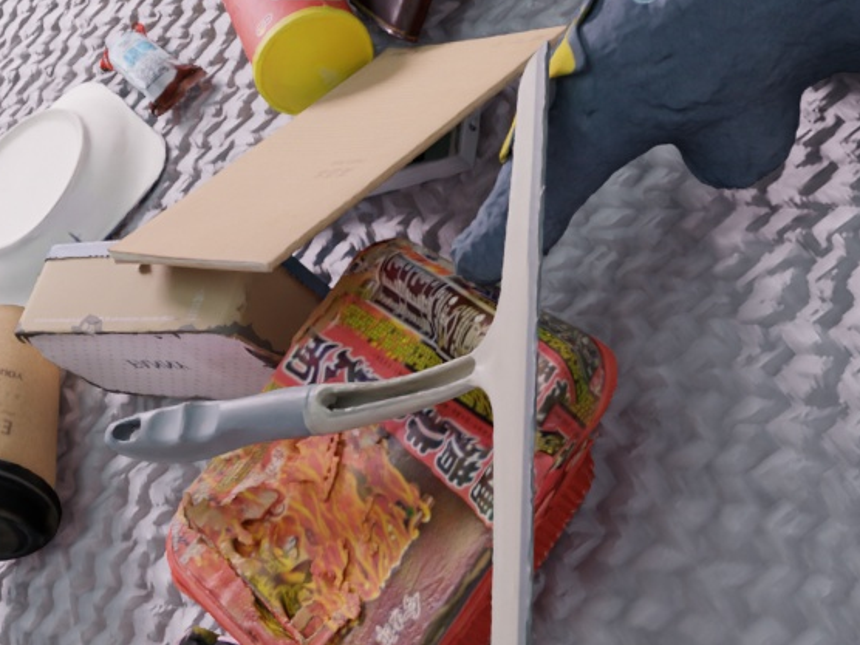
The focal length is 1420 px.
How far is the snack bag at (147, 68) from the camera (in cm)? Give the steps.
Endpoints: (110, 36), (183, 100)
Real size ≈ 6.5 cm
Apparent size = √((183 − 110)² + (100 − 36)²) = 97 px
Depth = focal length × real size ÷ apparent size = 1420 × 6.5 ÷ 97 = 95.2 cm
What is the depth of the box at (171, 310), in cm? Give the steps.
Endpoints: (24, 306), (300, 330)
Real size ≈ 14.5 cm
Apparent size = √((300 − 24)² + (330 − 306)²) = 277 px
Depth = focal length × real size ÷ apparent size = 1420 × 14.5 ÷ 277 = 74.3 cm
